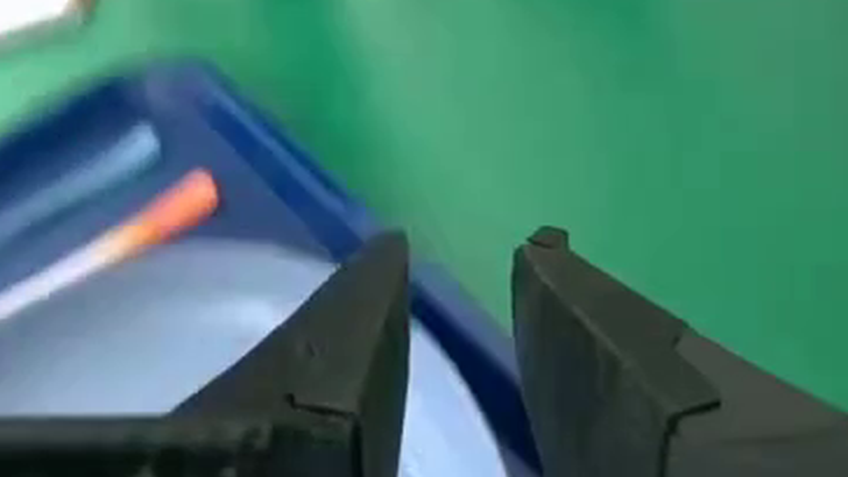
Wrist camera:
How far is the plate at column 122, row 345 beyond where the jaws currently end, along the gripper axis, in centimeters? Approx. 15.0 centimeters.
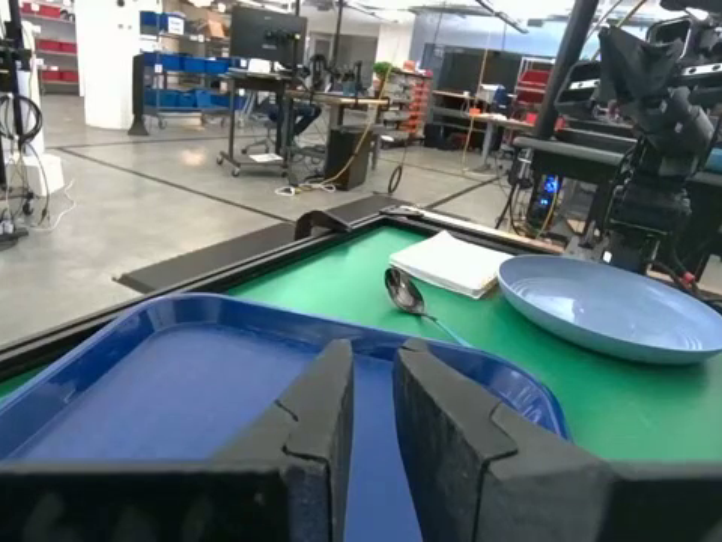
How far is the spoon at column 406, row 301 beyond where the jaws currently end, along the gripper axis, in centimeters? Approx. 38.8 centimeters.
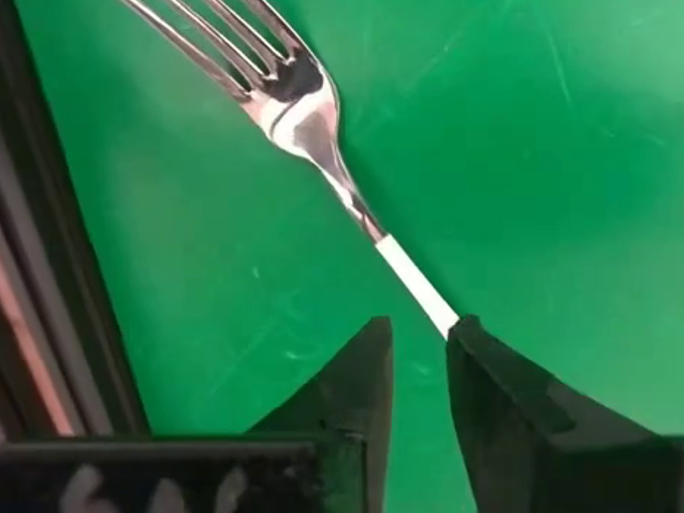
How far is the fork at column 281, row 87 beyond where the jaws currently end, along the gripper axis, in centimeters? Approx. 2.2 centimeters.
